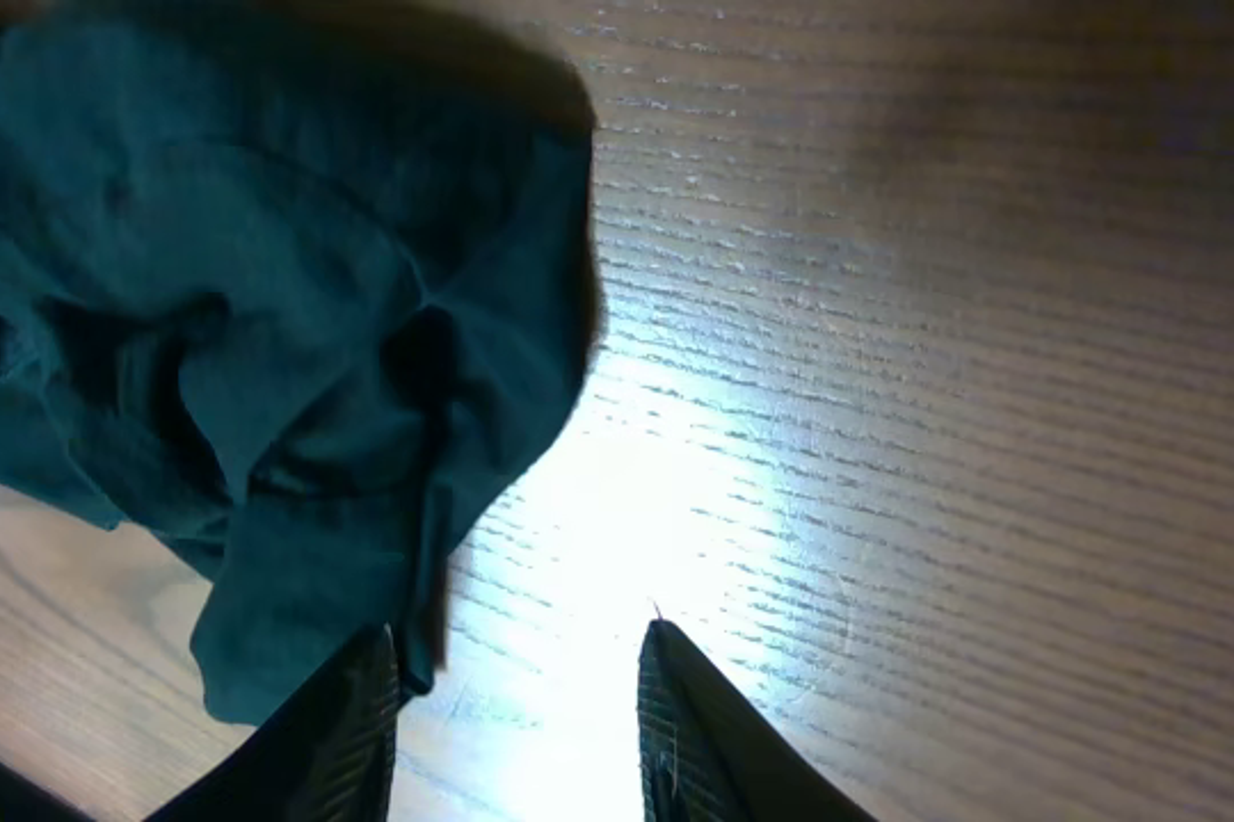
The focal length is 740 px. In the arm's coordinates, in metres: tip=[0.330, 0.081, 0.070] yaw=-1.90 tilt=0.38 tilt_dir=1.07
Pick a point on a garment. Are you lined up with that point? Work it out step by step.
Garment: at (193, 250)
Spot straight below the gripper: (658, 438)
Offset right in the picture ≈ -0.099 m
Offset up in the picture ≈ 0.040 m
Picture right, in the arm's axes = (cos(yaw), sin(yaw)) = (cos(-1.90), sin(-1.90)) = (-0.323, -0.946)
Picture up, in the arm's axes = (-sin(yaw), cos(yaw)) = (0.946, -0.323)
Move = offset right × picture right + offset up × picture up = -0.099 × (-0.323, -0.946) + 0.040 × (0.946, -0.323) = (0.070, 0.081) m
Target = tip + move = (0.330, 0.081) + (0.070, 0.081) = (0.400, 0.162) m
Distance to move = √(0.070² + 0.081²) = 0.107 m
Lined up (within 0.02 m)? 0.107 ≥ 0.02, so no
